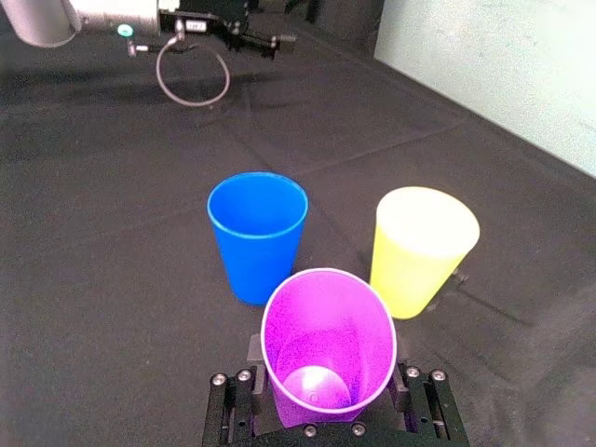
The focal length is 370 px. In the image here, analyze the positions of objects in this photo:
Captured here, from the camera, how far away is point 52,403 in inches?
8.47

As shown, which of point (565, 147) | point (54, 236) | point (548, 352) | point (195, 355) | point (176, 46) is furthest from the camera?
point (565, 147)

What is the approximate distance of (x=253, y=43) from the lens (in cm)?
40.6

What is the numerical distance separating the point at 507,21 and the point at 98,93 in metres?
0.760

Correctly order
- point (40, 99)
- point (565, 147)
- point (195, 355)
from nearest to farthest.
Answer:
point (195, 355) < point (40, 99) < point (565, 147)

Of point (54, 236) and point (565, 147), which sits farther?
point (565, 147)

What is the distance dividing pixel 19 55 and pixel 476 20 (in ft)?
2.832

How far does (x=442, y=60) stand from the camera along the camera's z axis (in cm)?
88.0

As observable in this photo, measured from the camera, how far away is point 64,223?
321mm

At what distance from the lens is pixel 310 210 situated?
1.175ft

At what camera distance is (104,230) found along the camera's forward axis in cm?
31.8

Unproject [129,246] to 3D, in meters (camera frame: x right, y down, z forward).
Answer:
(-0.145, 0.014, 0.308)

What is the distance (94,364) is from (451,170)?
39.8 centimetres

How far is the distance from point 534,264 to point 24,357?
40.3 centimetres

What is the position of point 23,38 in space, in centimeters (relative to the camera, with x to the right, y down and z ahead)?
(-28.7, -19.7, 37.6)

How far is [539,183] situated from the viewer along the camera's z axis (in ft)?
1.389

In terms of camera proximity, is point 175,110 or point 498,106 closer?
point 175,110

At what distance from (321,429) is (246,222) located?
175 mm

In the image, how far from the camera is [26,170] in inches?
14.57

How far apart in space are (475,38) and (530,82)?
0.531 ft

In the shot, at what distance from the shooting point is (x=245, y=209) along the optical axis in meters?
0.266

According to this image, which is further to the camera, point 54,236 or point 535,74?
point 535,74

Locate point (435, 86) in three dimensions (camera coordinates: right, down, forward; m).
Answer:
(0.338, -0.362, 0.921)
